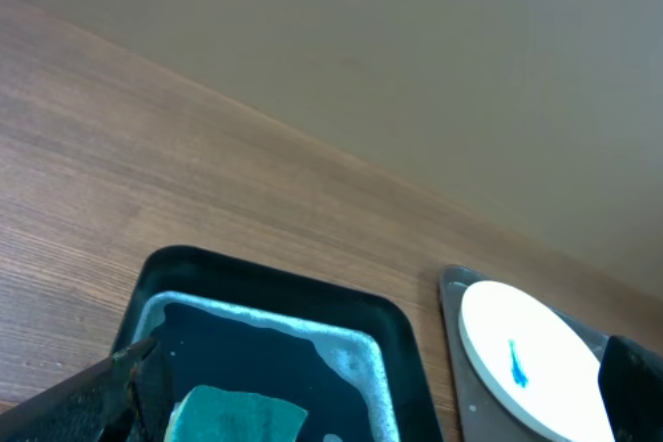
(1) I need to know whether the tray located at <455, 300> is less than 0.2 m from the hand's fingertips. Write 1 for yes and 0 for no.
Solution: 0
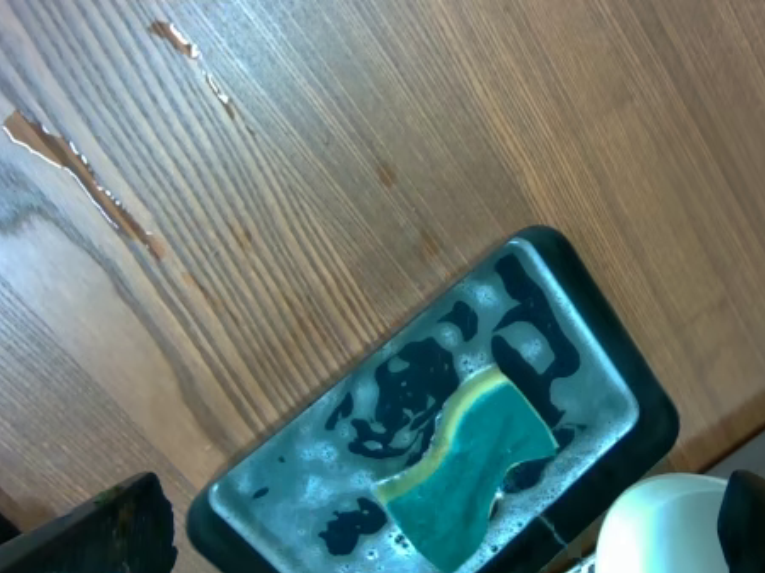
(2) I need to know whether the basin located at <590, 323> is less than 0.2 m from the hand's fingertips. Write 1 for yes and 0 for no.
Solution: 0
